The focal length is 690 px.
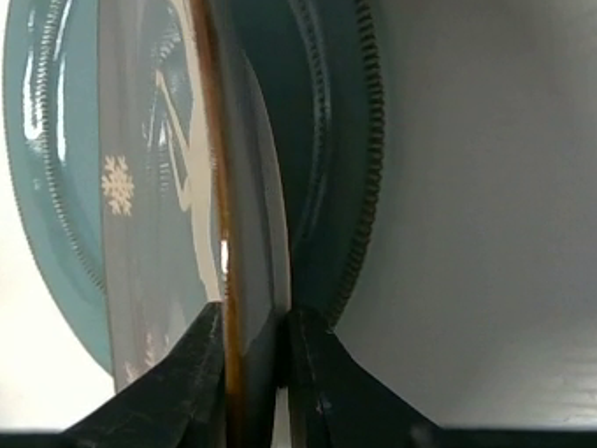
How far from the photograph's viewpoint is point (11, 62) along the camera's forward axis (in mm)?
303

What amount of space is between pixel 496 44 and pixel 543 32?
0.012 m

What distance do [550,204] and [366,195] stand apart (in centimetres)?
4.5

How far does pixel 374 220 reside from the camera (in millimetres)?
208

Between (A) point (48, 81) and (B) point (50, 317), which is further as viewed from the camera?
(B) point (50, 317)

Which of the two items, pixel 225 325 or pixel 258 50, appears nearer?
pixel 225 325

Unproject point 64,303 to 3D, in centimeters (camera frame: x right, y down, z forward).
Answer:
(-10.5, 3.5, 30.4)

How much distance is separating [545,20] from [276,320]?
99 mm

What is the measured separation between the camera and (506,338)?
185 mm

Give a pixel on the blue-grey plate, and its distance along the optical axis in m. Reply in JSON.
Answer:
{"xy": [320, 67], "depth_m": 0.192}

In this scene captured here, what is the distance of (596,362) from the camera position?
170mm

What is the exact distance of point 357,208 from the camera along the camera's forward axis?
7.23 inches

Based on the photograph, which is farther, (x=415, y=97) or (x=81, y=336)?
(x=81, y=336)

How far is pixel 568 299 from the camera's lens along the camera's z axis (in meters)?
0.173

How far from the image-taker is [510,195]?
0.179 m

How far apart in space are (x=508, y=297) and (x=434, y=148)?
0.044 m

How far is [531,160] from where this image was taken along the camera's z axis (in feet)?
0.571

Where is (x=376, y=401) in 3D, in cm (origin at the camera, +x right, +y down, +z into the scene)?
(1.0, 2.3, 9.0)
